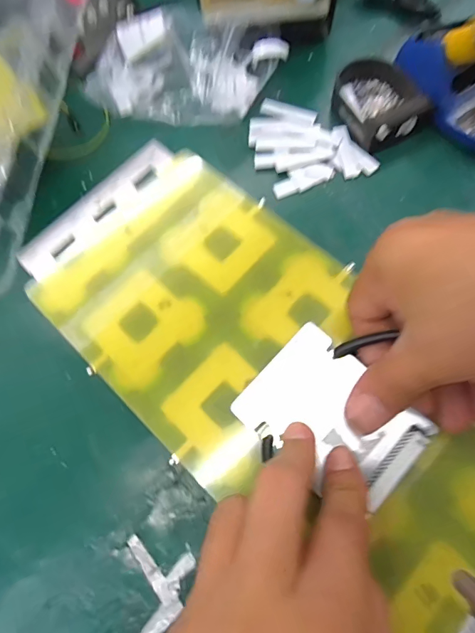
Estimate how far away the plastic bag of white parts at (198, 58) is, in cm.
46.3
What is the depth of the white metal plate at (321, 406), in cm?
20.0
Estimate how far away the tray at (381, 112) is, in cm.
43.6
